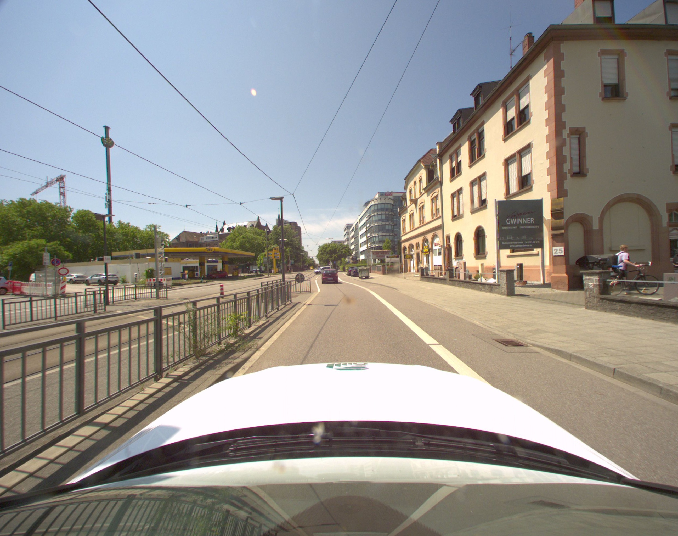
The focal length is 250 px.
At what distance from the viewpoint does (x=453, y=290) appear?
43.5ft

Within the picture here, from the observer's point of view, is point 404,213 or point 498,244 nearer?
point 498,244

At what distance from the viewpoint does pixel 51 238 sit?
56.0 metres

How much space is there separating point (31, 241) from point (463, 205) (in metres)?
81.6

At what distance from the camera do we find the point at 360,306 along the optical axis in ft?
31.8

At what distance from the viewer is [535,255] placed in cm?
1282

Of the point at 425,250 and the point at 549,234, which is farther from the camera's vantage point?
the point at 425,250

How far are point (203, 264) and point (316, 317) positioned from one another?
6044 centimetres

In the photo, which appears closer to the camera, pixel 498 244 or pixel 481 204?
pixel 498 244

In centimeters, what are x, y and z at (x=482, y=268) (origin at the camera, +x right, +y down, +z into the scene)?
(835, 13, 1524)

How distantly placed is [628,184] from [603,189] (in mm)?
1206

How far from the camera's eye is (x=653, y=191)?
11458mm

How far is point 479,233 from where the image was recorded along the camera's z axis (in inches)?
714

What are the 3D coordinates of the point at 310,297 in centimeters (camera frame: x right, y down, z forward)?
(-169, 154, 1271)

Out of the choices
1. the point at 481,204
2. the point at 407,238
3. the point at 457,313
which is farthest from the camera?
the point at 407,238

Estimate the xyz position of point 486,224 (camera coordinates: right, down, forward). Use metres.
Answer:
(9.45, -2.75, 16.85)

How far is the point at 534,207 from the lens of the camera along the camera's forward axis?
11.6 metres

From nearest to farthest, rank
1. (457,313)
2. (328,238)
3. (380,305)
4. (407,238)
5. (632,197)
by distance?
1. (457,313)
2. (380,305)
3. (632,197)
4. (407,238)
5. (328,238)

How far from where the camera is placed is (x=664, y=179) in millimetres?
11490

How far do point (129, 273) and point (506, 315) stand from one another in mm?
45098

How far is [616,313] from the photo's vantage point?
614 centimetres

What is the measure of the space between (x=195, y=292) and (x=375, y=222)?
61.2 meters

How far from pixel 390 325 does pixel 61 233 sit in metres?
84.7
